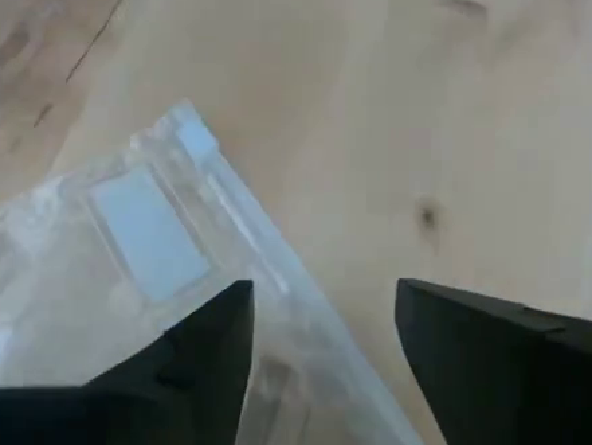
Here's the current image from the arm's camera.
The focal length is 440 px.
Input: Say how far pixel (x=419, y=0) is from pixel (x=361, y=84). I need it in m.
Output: The distance is about 0.048 meters.
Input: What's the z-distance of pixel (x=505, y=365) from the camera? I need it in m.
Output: Depth: 0.066 meters.
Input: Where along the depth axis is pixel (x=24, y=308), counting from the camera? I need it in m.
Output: About 0.129 meters.
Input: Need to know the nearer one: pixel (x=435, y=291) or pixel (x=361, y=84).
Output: It's pixel (x=435, y=291).
